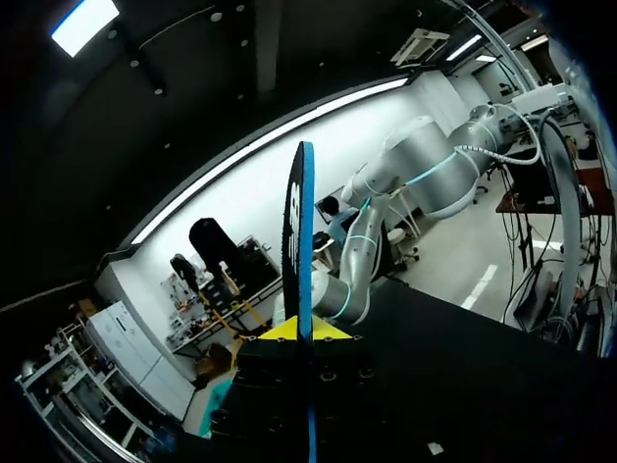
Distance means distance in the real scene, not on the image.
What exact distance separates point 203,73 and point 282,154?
1848 millimetres

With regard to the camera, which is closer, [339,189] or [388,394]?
[388,394]

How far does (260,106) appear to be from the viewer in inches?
109.01

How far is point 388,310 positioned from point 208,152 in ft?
9.989

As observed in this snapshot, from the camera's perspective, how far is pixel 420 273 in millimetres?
2067

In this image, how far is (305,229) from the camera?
95 mm

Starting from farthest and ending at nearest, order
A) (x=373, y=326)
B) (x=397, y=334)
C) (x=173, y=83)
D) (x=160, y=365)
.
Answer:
(x=160, y=365)
(x=173, y=83)
(x=373, y=326)
(x=397, y=334)

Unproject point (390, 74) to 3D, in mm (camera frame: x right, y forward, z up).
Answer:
(1667, 3059, 3209)

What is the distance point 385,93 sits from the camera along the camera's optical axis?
11.507 ft

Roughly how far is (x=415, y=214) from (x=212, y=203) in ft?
11.860

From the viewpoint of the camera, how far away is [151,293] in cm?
284.5

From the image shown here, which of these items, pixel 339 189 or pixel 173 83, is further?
pixel 339 189

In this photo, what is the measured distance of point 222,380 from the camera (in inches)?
93.01

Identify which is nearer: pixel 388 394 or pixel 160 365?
pixel 388 394

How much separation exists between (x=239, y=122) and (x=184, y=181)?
4.000ft

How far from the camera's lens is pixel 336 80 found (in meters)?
2.926

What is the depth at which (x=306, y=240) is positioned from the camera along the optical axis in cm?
9.4

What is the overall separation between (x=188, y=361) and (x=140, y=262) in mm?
1971

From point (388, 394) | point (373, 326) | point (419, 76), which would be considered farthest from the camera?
point (419, 76)

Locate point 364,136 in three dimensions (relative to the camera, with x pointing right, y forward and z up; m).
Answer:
(1.017, 3.411, 1.730)

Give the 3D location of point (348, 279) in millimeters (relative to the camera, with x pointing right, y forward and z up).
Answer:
(103, 516, -122)

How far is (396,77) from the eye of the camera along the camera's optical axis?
3.082 metres

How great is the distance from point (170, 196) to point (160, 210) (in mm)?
259
